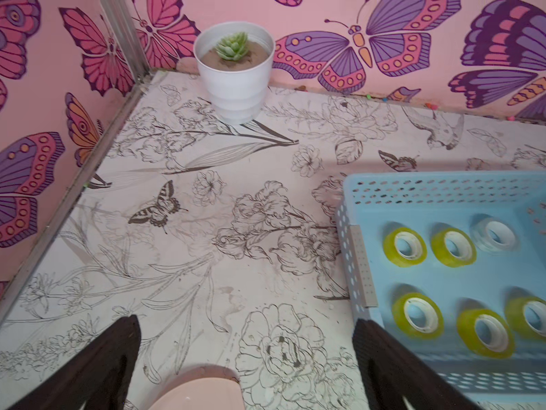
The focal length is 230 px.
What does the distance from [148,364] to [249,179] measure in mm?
273

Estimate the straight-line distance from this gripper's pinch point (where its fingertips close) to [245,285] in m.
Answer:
0.223

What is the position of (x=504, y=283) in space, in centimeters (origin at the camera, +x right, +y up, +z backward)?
(30.0, -9.6, -34.1)

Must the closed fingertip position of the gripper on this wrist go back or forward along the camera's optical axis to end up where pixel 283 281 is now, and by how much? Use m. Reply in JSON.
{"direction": "forward", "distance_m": 0.223}

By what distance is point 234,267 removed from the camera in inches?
12.57

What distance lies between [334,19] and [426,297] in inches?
16.98

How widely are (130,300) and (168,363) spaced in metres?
0.090

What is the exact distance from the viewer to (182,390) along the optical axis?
9.72 inches

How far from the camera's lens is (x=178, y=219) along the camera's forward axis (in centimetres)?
34.3

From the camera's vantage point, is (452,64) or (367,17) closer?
(367,17)

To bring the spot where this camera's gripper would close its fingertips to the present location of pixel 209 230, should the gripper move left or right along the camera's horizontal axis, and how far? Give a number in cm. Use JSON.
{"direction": "left", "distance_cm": 8.8}

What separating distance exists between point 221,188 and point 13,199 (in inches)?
12.58

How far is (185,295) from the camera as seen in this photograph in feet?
0.977

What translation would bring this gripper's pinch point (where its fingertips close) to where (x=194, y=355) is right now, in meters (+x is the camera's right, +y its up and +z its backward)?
(-0.085, -0.120, -0.175)

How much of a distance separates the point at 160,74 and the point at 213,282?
0.448m

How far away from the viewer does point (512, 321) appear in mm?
316

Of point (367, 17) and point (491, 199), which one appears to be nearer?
point (491, 199)

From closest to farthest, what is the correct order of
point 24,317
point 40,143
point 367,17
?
1. point 24,317
2. point 40,143
3. point 367,17

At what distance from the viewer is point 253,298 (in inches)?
11.99

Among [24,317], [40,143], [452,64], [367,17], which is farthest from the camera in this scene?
[452,64]

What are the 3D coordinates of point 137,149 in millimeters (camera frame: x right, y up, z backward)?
(-250, 95, -394)

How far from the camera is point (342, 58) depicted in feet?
1.513

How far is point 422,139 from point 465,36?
158 millimetres

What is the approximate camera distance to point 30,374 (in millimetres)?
243

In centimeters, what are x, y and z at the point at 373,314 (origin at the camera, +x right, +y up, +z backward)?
(9.2, -9.6, -23.1)

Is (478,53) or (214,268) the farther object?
(478,53)

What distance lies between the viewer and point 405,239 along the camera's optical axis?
0.351 metres
